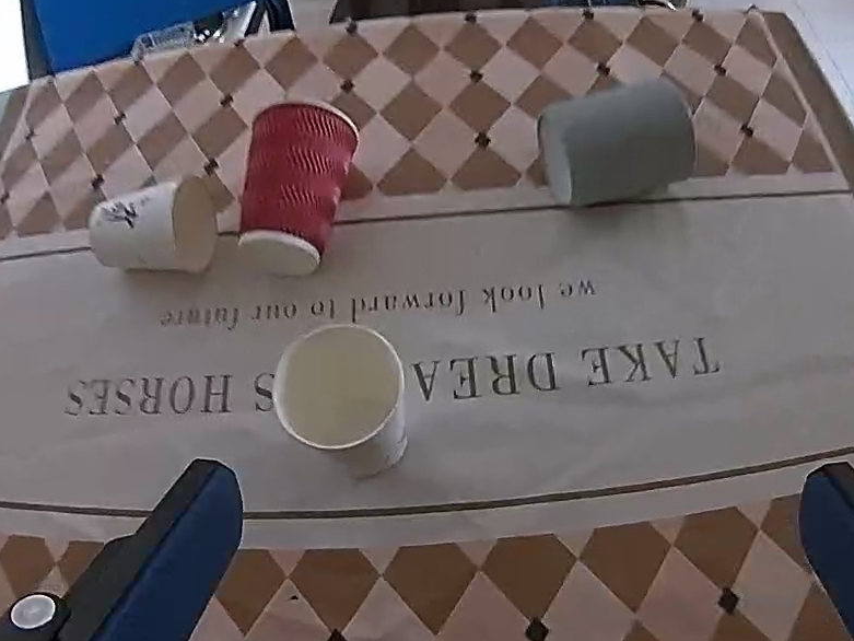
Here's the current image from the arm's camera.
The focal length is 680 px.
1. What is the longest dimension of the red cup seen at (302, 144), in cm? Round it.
It comes to about 13cm.
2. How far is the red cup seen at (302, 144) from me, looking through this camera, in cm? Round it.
The camera is 47cm from the red cup seen at (302, 144).
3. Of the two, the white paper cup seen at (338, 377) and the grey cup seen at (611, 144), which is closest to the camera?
The white paper cup is nearer.
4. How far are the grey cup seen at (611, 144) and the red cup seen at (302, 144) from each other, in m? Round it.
Roughly 0.22m in a straight line.
